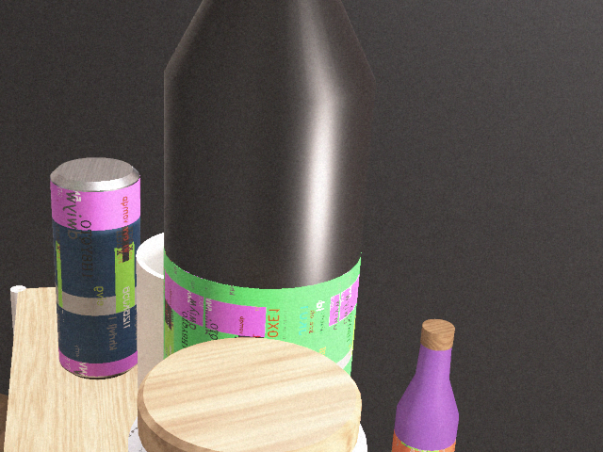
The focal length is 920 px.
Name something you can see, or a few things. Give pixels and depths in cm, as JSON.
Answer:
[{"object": "bottle", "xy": [429, 396], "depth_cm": 85.6}]

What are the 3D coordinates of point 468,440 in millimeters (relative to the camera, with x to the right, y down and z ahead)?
(216, 277, 1191)

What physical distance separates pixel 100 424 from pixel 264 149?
264mm

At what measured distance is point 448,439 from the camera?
2.850 ft

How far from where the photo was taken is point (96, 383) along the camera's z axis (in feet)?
1.91

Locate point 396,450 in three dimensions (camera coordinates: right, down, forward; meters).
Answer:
(0.091, 0.217, 0.888)

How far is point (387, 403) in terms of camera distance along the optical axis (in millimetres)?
1222

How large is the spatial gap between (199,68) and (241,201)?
0.176 ft

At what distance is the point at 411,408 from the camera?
34.03 inches

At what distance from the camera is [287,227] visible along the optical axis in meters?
0.36

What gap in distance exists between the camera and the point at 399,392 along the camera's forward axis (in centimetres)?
120.9

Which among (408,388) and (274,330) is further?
(408,388)

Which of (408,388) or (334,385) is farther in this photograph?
(408,388)

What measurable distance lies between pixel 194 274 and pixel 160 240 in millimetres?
166

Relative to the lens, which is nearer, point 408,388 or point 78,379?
point 78,379

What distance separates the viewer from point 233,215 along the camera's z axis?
1.185 feet

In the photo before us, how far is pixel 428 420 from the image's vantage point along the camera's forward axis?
2.812 ft

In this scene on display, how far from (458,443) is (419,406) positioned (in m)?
0.37
